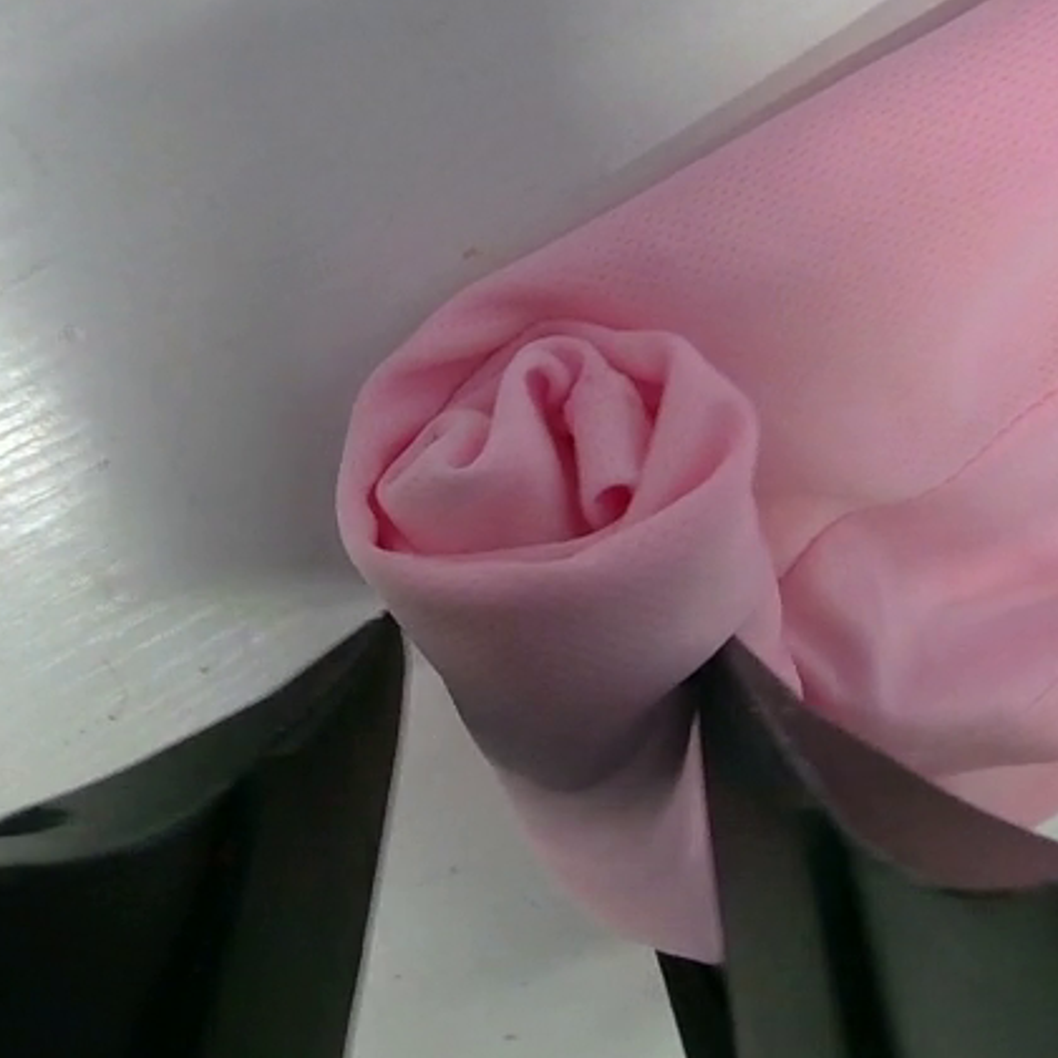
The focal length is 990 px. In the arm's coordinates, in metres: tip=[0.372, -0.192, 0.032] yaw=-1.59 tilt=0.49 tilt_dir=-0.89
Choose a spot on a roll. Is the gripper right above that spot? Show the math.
Roll: pixel (557, 676)
Going straight down, the gripper lands at: (551, 647)
Offset right in the image ≈ -0.005 m
Offset up in the image ≈ 0.008 m, ignoring height (the point only appears below the landing spot because of the viewpoint)
Image right, in the arm's axes = (cos(yaw), sin(yaw)) = (cos(-1.59), sin(-1.59)) = (-0.019, -1.000)
Image up, in the arm's axes = (-sin(yaw), cos(yaw)) = (1.000, -0.019)
Move = offset right × image right + offset up × image up = -0.005 × (-0.019, -1.000) + 0.008 × (1.000, -0.019) = (0.008, 0.005) m
Goal = tip + move = (0.372, -0.192) + (0.008, 0.005) = (0.380, -0.187) m
Distance to move = √(0.008² + 0.005²) = 0.009 m
Lined up (within 0.02 m)? 0.009 < 0.02, so yes
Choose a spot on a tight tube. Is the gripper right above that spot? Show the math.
Tight tube: pixel (545, 462)
Going straight down, the gripper lands at: (551, 647)
Offset right in the image ≈ -0.001 m
Offset up in the image ≈ 0.031 m
Image right, in the arm's axes = (cos(yaw), sin(yaw)) = (cos(-1.59), sin(-1.59)) = (-0.019, -1.000)
Image up, in the arm's axes = (-sin(yaw), cos(yaw)) = (1.000, -0.019)
Move = offset right × image right + offset up × image up = -0.001 × (-0.019, -1.000) + 0.031 × (1.000, -0.019) = (0.031, 0.000) m
Goal = tip + move = (0.372, -0.192) + (0.031, 0.000) = (0.403, -0.192) m
Distance to move = √(0.031² + 0.000²) = 0.031 m
Lined up (within 0.02 m)? 0.031 ≥ 0.02, so no
